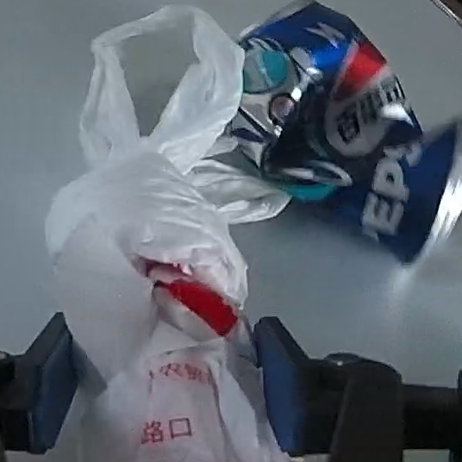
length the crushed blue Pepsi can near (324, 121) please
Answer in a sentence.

Lengthwise, the crushed blue Pepsi can near (324, 121) comes in at around 0.095 metres.

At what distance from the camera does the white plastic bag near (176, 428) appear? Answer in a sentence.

The white plastic bag near (176, 428) is at a depth of 0.114 metres.

